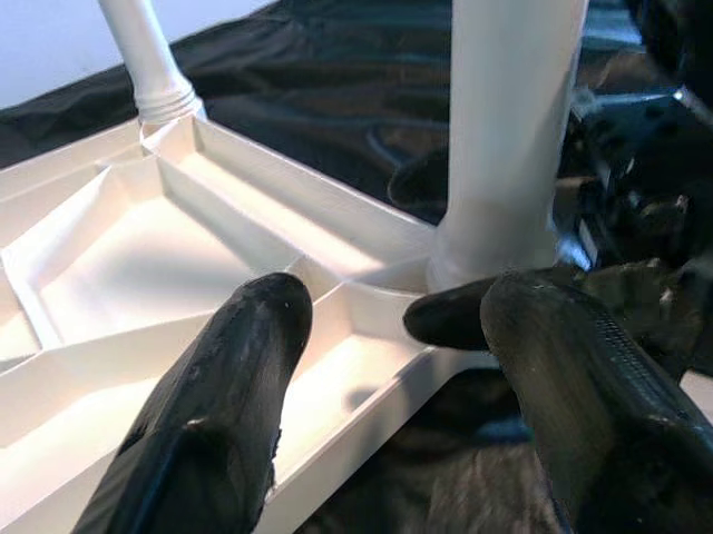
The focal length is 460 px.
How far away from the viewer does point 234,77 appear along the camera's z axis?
0.45m

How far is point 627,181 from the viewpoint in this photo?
0.13 metres

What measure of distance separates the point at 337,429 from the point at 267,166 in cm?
18.1

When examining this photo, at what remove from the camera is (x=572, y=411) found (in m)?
0.07

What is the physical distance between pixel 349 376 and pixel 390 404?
0.076 ft

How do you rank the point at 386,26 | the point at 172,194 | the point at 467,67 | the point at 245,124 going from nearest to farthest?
the point at 467,67 → the point at 172,194 → the point at 245,124 → the point at 386,26

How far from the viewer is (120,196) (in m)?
0.29

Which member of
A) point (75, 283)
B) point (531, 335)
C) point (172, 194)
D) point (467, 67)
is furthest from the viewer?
point (172, 194)

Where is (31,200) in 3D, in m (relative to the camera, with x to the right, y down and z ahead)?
(-0.204, -0.041, 0.277)

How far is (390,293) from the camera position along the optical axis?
175mm

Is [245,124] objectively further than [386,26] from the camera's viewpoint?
No

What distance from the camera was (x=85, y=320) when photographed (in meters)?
0.21

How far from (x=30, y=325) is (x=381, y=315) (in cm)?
16.3

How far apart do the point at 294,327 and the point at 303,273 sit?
11.0cm

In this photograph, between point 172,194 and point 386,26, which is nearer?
point 172,194

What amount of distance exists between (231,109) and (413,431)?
32.7 centimetres

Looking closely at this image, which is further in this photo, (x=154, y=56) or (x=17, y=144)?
(x=17, y=144)

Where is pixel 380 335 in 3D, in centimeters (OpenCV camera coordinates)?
(0.7, 2.7, 18.3)

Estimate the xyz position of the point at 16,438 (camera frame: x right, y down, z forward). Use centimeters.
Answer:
(-12.7, 6.3, 16.6)

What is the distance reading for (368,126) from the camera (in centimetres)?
33.1

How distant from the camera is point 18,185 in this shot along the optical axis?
288 mm

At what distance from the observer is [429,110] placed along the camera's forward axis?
33.9 cm

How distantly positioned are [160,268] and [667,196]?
223 mm
